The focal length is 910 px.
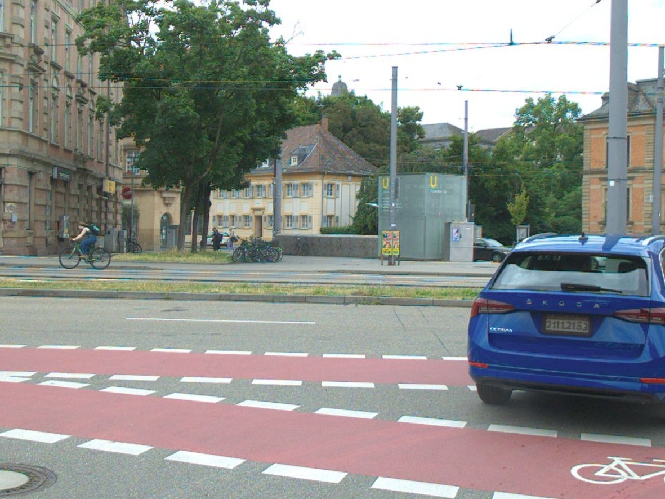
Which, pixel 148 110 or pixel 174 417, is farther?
pixel 148 110

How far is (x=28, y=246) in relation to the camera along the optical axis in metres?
38.1

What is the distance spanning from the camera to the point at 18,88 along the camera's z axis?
118 ft

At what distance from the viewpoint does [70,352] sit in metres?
10.5

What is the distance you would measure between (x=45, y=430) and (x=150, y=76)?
31251mm

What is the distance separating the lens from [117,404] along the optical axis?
766cm

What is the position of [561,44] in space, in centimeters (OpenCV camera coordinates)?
(534, -458, 2160)

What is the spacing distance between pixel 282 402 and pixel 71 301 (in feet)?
31.9

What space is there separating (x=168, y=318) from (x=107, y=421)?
7.03 meters

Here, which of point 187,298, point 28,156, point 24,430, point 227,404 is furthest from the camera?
point 28,156

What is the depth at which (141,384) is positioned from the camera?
860 cm

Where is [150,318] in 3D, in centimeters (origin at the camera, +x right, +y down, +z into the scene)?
(-284, 103, 1399)

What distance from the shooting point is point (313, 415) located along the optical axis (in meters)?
7.37

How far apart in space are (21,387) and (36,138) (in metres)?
32.3

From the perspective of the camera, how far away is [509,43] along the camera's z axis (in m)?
21.6

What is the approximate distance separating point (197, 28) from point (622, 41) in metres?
19.4

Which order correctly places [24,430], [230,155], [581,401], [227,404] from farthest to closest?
[230,155]
[581,401]
[227,404]
[24,430]

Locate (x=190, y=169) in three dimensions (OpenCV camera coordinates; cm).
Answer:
(-622, -332, 3945)

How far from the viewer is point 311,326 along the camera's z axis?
43.8ft

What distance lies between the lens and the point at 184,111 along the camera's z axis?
34157mm

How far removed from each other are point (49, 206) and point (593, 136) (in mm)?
51564

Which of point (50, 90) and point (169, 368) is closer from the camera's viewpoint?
point (169, 368)

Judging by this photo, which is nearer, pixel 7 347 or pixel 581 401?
pixel 581 401
